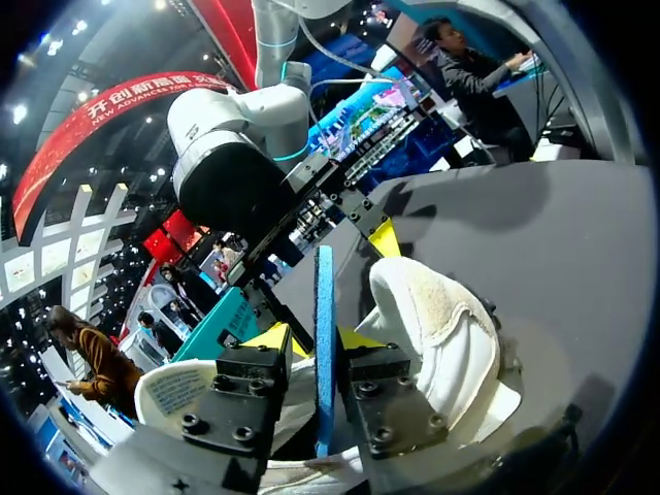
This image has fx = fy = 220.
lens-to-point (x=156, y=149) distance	147.4 inches
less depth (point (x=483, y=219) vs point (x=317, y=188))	Point (x=317, y=188)
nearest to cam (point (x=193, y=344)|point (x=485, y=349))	Point (x=485, y=349)
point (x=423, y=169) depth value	88.1 inches
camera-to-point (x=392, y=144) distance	86.3 inches
